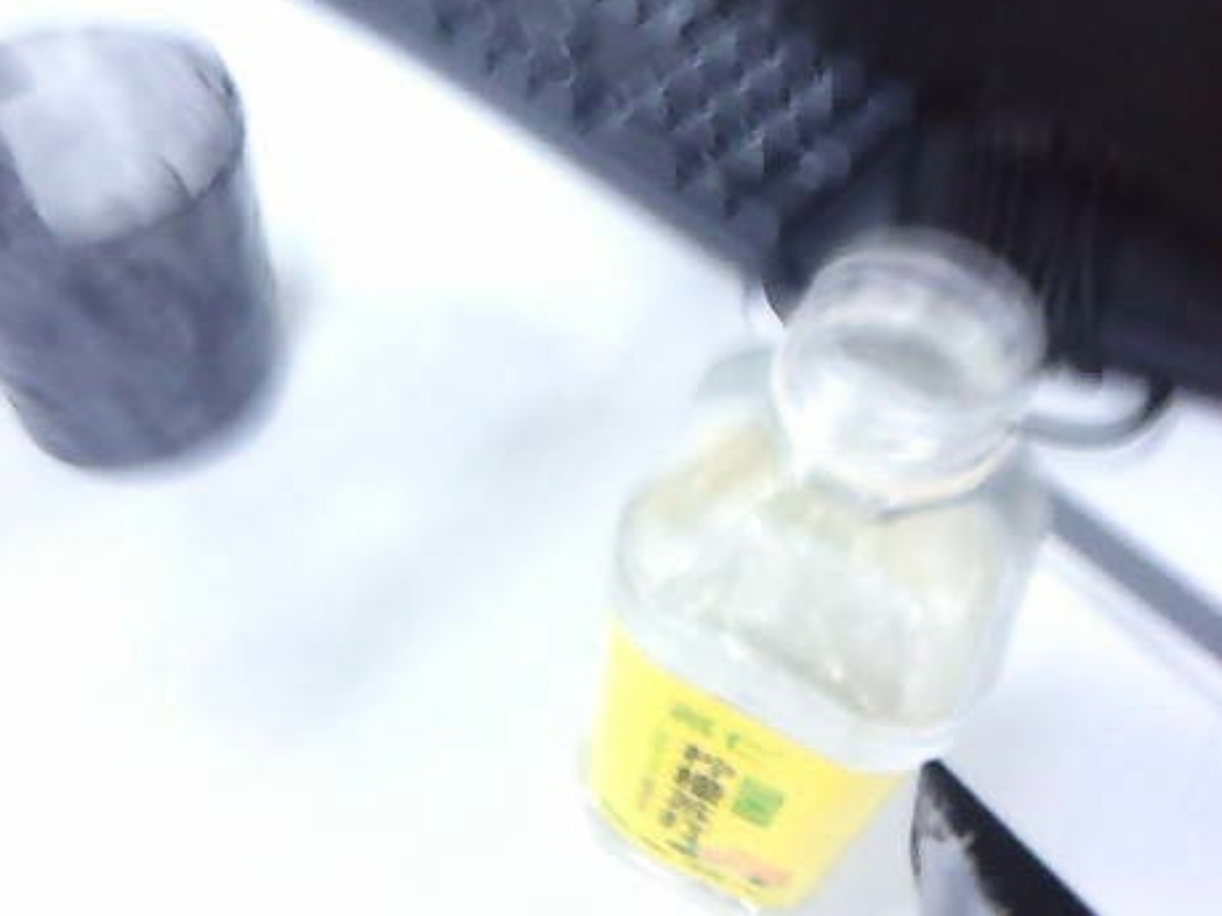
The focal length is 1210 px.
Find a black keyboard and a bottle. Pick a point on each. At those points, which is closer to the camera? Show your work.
Black keyboard: pixel (629, 27), depth ≈ 42.8 cm
Bottle: pixel (823, 563), depth ≈ 17.0 cm
Depths: 17.0 < 42.8
Closer to the camera: bottle
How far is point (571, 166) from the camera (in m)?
0.41
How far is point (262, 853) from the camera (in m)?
0.27
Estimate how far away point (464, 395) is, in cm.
35.0
